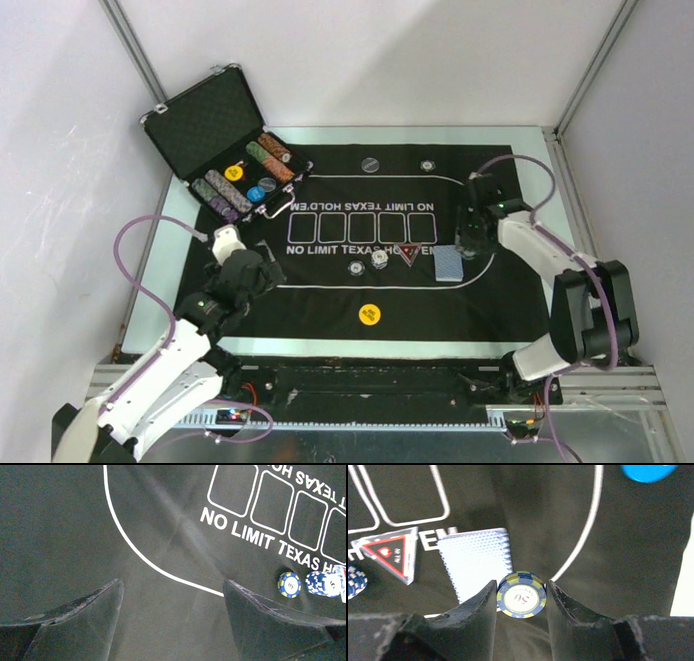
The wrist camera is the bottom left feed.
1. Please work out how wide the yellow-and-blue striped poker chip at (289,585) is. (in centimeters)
4.1cm
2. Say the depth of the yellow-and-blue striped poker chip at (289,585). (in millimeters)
282mm
